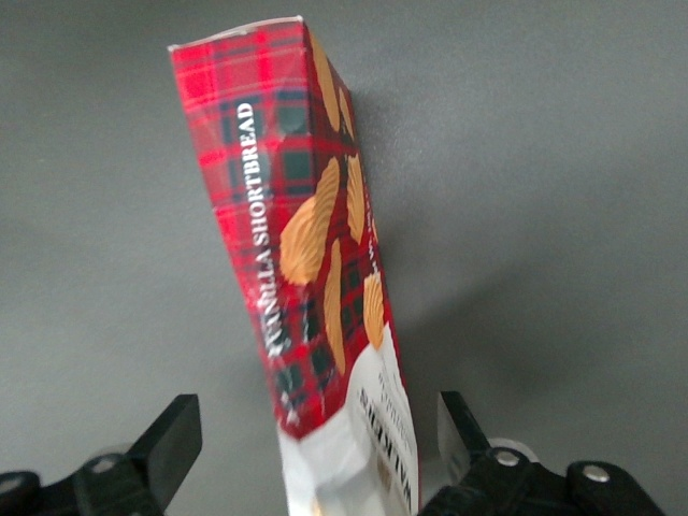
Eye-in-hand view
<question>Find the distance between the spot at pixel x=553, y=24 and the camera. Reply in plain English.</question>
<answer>The spot at pixel x=553, y=24 is at a depth of 20.2cm.</answer>
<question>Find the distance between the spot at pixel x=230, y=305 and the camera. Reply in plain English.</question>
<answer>The spot at pixel x=230, y=305 is at a depth of 24.0cm.</answer>
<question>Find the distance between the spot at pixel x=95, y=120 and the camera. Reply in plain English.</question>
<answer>The spot at pixel x=95, y=120 is at a depth of 23.1cm.</answer>
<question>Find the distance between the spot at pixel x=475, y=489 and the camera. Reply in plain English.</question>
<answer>The spot at pixel x=475, y=489 is at a depth of 9.0cm.</answer>
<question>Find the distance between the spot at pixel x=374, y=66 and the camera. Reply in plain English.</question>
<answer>The spot at pixel x=374, y=66 is at a depth of 21.4cm.</answer>
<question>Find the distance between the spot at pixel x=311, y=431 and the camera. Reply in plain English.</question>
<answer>The spot at pixel x=311, y=431 is at a depth of 13.2cm.</answer>
